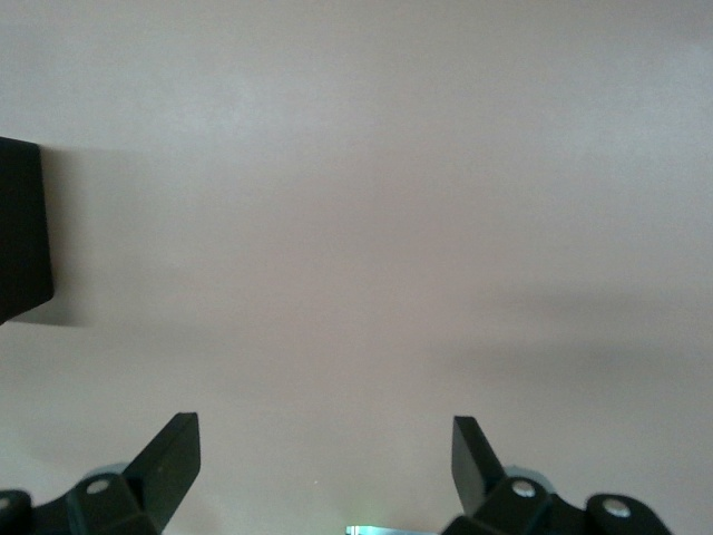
### Tell me the distance between the camera and the spot at pixel (169,239).
Roughly 23.1 in.

### Tell me the distance between the camera and the spot at pixel (311,81).
Roughly 20.8 in.

### Tell me the distance between the camera and the spot at pixel (244,181).
Roughly 22.1 in.

### Tell me the distance between the camera and the spot at pixel (611,78).
Roughly 19.6 in.

